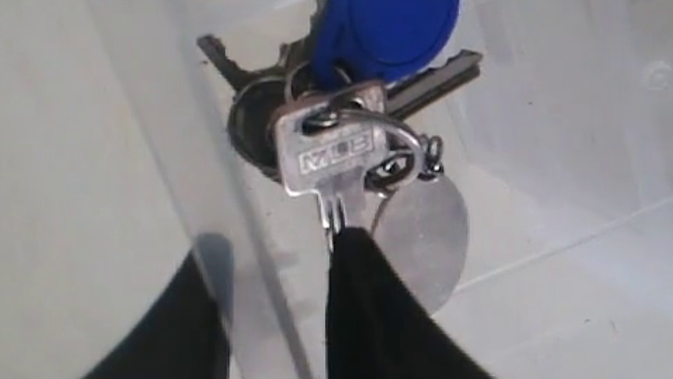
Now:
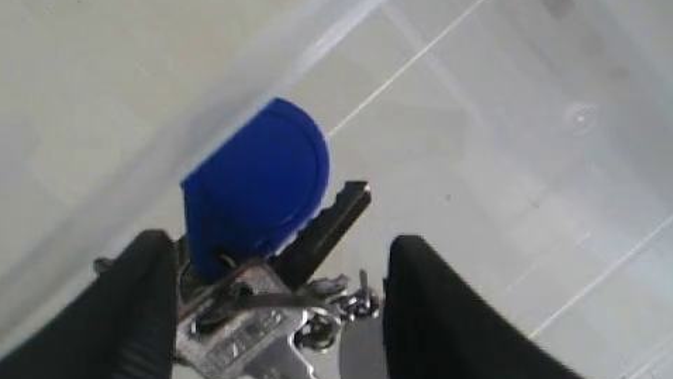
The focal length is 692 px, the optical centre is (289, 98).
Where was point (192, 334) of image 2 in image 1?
[297, 128]
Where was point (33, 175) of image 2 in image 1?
[39, 3]
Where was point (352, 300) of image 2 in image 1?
[422, 161]
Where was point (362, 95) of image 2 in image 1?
hidden
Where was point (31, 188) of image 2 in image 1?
[33, 15]
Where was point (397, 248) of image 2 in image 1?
on the gripper
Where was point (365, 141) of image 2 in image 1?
hidden
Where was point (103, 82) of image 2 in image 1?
out of view
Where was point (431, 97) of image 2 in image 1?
hidden
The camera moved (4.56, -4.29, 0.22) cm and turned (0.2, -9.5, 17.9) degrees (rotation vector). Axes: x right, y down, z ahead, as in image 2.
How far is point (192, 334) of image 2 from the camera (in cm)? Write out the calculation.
In image 1: (297, 128)
Lens distortion: small
Without the rotation = (297, 128) rotated by (-0.2, 9.5, -17.9) degrees = (421, 109)
Shift in x = 421 - 192 = 229 px
Pixels from centre = 421 - 289 = 132 px
Depth = (focal length * move right - pixels from centre * move ahead) / shift = (692 * 4.56 - 132 * 0.22) / 229 = (3155.52 - 29.04) / 229 = 3126.48 / 229 = 13.7 cm
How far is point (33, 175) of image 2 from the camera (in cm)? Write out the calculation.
In image 1: (39, 3)
Lens distortion: small
Without the rotation = (39, 3) rotated by (-0.2, 9.5, -17.9) degrees = (145, 70)
Shift in x = 145 - 33 = 112 px
Pixels from centre = 145 - 289 = -144 px
Depth = (focal length * move right - pixels from centre * move ahead) / shift = (692 * 4.56 - (-144) * 0.22) / 112 = (3155.52 - (-31.68)) / 112 = 3187.2 / 112 = 28.5 cm
